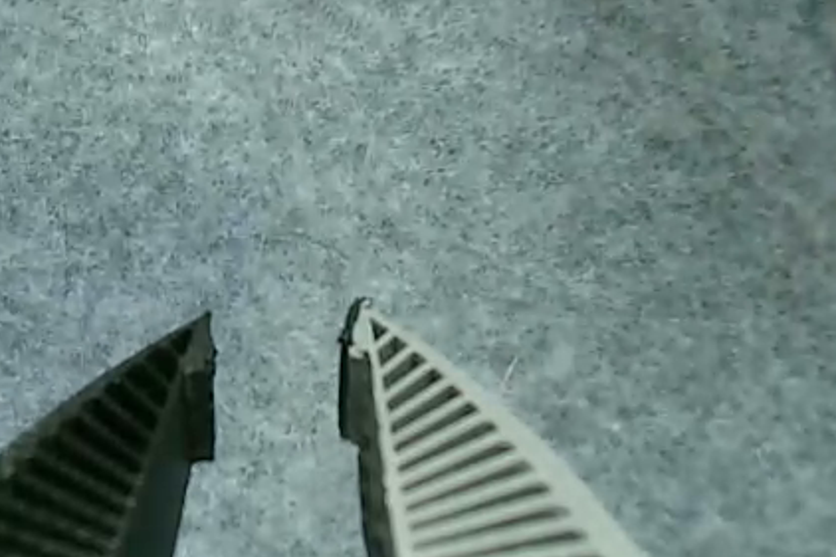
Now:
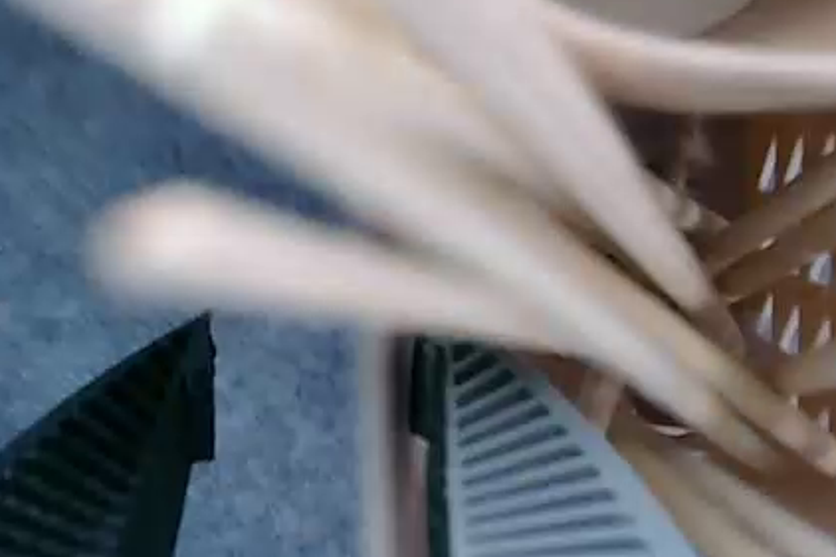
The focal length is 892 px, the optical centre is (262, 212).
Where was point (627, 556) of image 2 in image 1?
on the gripper
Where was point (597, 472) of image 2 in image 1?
on the gripper
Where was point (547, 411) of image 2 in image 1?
on the gripper
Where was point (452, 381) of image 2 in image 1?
on the gripper
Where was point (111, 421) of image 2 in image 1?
on the gripper
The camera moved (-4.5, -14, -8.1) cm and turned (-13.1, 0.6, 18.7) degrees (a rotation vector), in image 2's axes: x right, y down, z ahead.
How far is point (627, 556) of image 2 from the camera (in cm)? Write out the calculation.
In image 1: it moves with the camera, so can't triangulate
Estimated depth: about 8.2 cm
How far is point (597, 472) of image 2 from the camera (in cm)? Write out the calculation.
In image 1: it moves with the camera, so can't triangulate
Estimated depth: about 9.4 cm
